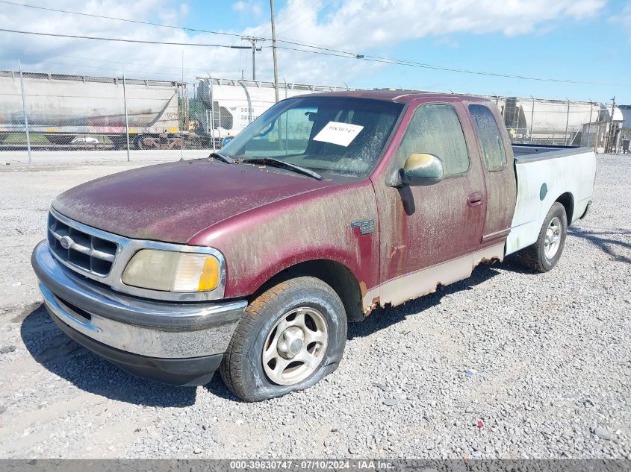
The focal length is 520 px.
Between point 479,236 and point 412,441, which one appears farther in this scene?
point 479,236

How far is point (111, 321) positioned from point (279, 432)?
1.09 metres

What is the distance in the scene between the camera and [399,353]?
12.6 ft

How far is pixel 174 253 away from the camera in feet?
8.54

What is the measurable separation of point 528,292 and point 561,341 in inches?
47.3

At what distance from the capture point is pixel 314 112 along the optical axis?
420cm

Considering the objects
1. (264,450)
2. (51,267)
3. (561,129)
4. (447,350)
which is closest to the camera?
(264,450)

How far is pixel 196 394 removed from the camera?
3.21 meters

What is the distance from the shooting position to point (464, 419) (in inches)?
119

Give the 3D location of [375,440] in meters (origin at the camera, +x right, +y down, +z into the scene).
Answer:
(0.33, 1.12, 2.82)

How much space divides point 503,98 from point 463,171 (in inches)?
1167

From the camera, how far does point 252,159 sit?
3.89 metres

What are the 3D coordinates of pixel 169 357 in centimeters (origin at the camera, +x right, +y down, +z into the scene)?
(-75, 62, 265)

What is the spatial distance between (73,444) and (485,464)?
7.01ft

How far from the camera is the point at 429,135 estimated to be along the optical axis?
3.99m

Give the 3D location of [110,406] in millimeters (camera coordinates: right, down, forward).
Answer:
(-1213, 1006, 3051)

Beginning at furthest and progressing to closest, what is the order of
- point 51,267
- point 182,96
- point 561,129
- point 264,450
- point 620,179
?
point 561,129, point 182,96, point 620,179, point 51,267, point 264,450

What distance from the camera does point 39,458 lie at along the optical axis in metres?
2.58

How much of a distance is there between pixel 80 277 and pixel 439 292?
342 centimetres

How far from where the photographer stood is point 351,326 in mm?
4324

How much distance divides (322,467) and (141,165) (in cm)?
1643

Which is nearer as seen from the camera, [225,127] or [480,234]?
[480,234]
